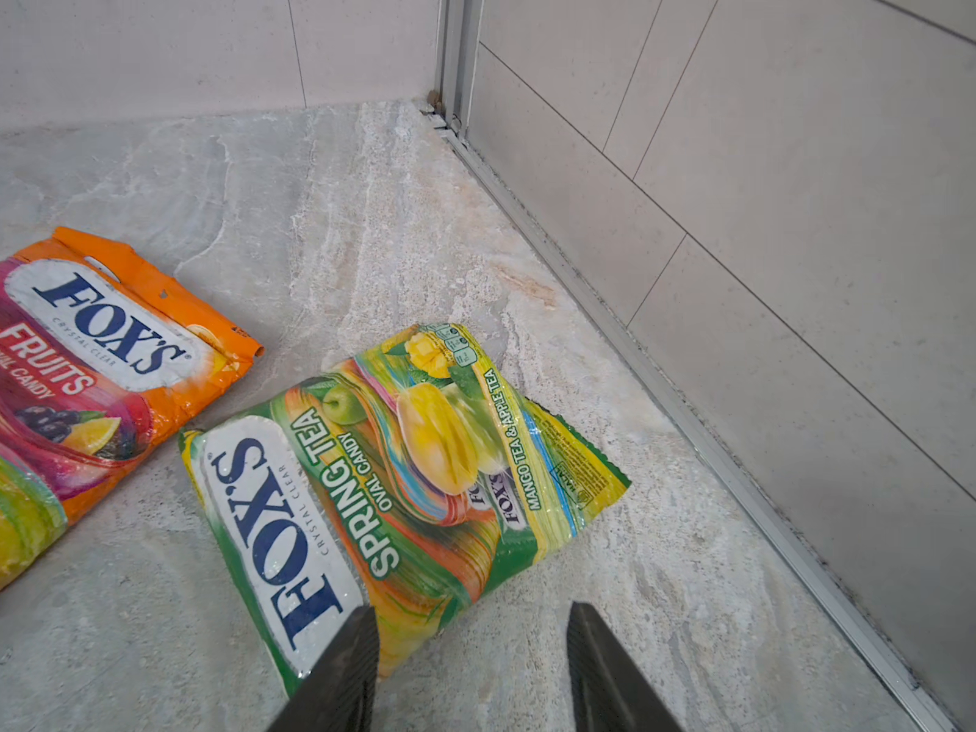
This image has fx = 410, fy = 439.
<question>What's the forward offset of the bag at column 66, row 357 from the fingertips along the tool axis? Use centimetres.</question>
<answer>12.1 centimetres.</answer>
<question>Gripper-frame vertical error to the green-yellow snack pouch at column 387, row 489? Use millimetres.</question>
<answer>22 millimetres down.</answer>
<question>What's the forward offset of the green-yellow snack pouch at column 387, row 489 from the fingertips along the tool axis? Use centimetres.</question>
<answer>7.3 centimetres.</answer>
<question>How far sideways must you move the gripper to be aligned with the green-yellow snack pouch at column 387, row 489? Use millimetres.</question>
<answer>32 millimetres left.</answer>
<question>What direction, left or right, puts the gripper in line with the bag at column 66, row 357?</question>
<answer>Left.</answer>
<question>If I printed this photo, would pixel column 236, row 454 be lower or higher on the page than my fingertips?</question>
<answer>Higher.</answer>
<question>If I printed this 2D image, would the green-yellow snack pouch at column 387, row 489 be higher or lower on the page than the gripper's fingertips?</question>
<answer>Higher.</answer>
